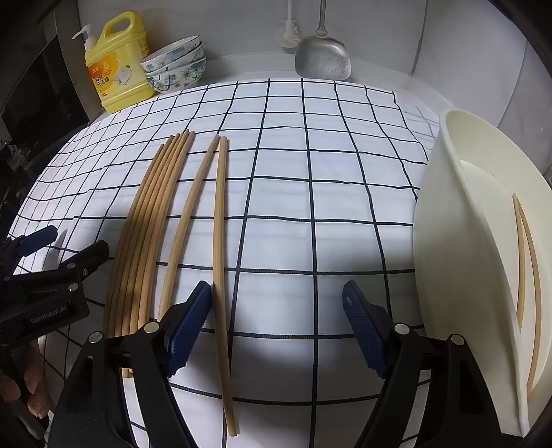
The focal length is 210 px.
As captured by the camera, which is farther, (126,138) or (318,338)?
(126,138)

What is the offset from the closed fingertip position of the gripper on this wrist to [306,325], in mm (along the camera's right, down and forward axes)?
(15, 14, -20)

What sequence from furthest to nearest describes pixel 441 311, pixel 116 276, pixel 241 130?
pixel 241 130 → pixel 116 276 → pixel 441 311

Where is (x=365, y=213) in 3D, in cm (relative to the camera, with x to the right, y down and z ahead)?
(6.6, -1.6, 14.7)

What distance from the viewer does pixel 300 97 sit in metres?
0.234

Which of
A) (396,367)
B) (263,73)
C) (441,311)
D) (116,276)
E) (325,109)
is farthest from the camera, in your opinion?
(263,73)

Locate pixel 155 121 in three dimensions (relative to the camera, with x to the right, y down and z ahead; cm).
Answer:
(-17.4, -16.4, 23.4)

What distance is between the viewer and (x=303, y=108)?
225 mm

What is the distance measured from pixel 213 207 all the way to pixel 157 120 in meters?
0.207

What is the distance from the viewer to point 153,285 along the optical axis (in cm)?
12.0

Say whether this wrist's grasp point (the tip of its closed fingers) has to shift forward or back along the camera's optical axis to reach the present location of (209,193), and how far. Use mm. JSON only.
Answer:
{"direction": "forward", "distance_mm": 29}

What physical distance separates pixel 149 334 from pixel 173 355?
13mm

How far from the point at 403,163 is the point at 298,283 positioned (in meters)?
0.159

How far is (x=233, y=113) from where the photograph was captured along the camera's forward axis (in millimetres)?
223

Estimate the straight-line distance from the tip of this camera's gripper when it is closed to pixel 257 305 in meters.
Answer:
0.019

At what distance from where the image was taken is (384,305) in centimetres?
11.2

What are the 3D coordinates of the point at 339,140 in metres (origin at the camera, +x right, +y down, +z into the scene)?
(0.063, -0.095, 0.191)

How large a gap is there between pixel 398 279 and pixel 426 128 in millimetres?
242

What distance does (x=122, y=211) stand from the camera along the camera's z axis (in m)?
0.154

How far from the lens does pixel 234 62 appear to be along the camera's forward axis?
311mm

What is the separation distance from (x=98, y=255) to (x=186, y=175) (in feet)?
0.339

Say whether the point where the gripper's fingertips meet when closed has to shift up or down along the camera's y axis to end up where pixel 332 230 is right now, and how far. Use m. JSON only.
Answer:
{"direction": "up", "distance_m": 0.040}

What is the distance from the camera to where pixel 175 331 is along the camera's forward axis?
7.0 cm

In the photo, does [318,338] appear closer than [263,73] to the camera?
Yes

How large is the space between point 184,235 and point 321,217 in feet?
0.319

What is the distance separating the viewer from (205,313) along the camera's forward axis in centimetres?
10.1

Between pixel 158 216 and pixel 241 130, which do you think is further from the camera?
pixel 241 130
